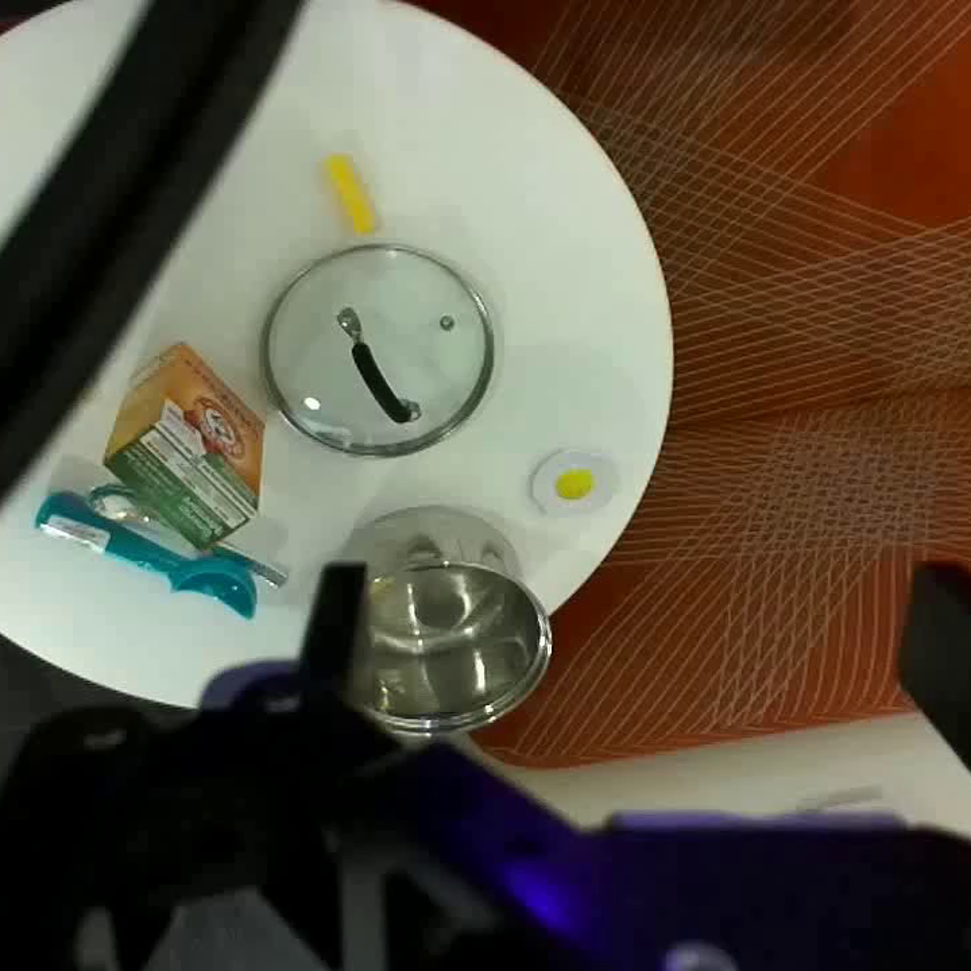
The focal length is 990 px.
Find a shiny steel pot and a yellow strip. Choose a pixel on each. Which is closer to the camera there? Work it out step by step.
Shiny steel pot: at (461, 649), depth ≈ 80.9 cm
Yellow strip: at (349, 193), depth ≈ 65.0 cm
Depths: 65.0 < 80.9
Closer: yellow strip
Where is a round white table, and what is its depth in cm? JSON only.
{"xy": [549, 244], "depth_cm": 69.3}
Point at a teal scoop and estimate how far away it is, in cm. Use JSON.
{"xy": [138, 548], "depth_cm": 76.1}
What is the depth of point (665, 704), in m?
0.885
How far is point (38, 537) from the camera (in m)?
0.773
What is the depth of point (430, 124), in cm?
63.9
